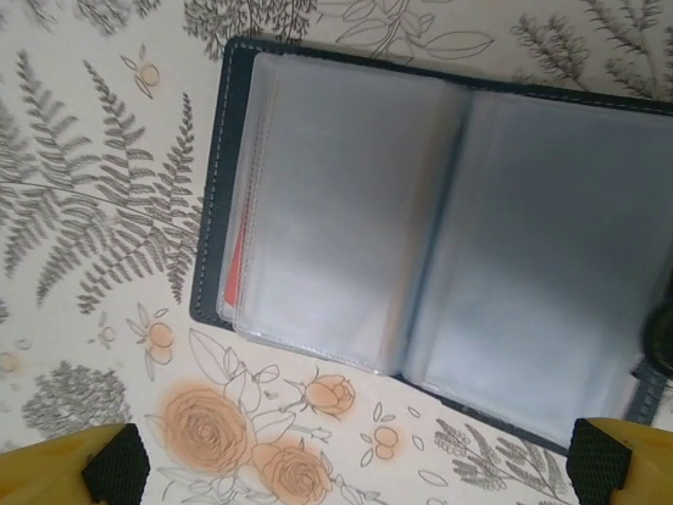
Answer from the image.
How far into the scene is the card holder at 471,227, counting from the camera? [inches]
roughly 5.8in
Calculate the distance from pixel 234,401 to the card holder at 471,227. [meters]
roughly 0.115m
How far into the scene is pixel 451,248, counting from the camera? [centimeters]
roughly 15.1cm
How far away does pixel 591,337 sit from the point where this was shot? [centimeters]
roughly 13.7cm
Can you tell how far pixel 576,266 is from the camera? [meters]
roughly 0.137m
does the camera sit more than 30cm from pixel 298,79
nope
